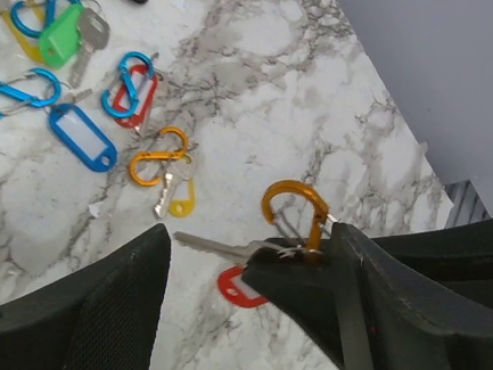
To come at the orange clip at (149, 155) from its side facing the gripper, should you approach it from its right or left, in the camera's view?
Right.

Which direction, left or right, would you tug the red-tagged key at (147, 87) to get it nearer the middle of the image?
Right.

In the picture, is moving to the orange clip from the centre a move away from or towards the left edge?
Towards.

